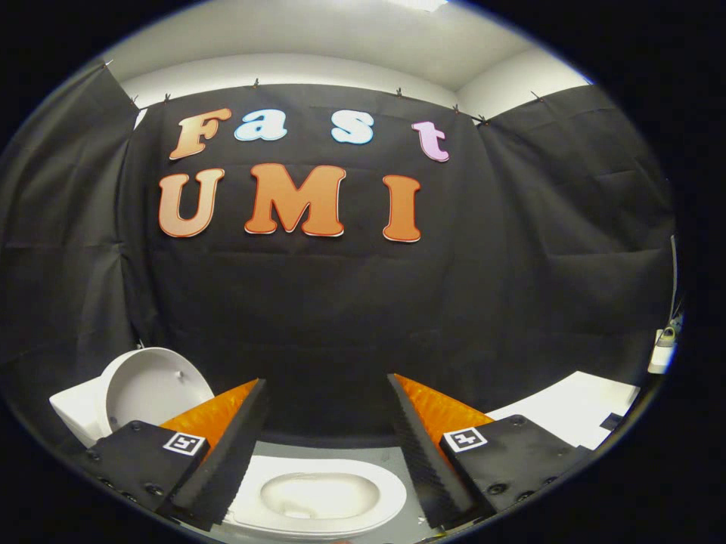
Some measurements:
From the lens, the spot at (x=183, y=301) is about 0.85 meters away.
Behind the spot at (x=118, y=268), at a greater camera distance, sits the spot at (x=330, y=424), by 0.29 meters.
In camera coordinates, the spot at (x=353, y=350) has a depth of 0.98 meters.
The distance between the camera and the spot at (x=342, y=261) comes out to 0.97 meters.
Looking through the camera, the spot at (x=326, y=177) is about 0.98 meters away.
